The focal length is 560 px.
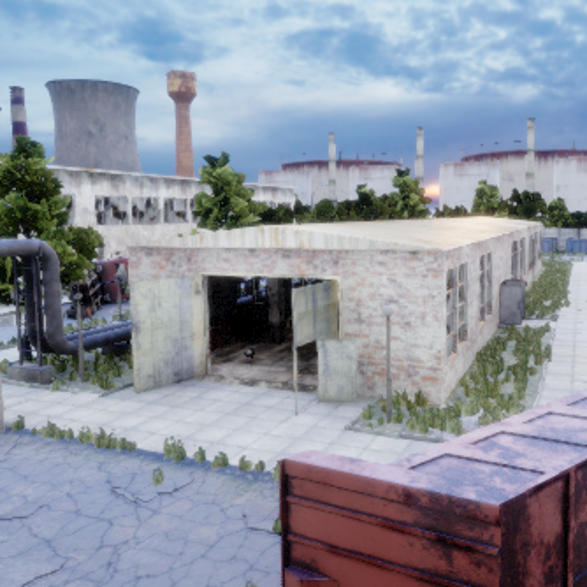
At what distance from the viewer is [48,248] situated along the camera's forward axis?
22177mm

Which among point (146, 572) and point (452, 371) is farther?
point (452, 371)

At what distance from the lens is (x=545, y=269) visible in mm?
56955

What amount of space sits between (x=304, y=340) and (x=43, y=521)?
8.03 m

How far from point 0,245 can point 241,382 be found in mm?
9447

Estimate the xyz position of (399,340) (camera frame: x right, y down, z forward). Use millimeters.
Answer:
(3564, 1513, 18210)

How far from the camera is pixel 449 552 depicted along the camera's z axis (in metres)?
6.07

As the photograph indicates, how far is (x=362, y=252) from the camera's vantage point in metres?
18.4

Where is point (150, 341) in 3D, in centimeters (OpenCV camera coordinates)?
(-481, 164, 2046)

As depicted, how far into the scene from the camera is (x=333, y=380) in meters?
18.1

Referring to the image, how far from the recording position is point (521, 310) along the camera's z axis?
1141 inches

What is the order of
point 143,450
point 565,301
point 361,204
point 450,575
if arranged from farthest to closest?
point 361,204
point 565,301
point 143,450
point 450,575

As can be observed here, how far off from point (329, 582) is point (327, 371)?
11.2 meters

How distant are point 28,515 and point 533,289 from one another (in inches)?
1481

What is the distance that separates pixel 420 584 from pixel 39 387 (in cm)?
1876

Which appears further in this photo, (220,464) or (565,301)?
(565,301)

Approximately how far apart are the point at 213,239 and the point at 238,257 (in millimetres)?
1099

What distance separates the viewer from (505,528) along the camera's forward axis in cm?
575

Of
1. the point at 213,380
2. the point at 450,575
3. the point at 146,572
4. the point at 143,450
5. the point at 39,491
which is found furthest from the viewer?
the point at 213,380

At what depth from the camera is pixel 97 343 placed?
80.3 feet

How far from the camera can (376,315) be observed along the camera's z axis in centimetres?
1849

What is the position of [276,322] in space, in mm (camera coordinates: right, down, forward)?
(-617, 1321, 26764)

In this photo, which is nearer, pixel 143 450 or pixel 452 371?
pixel 143 450
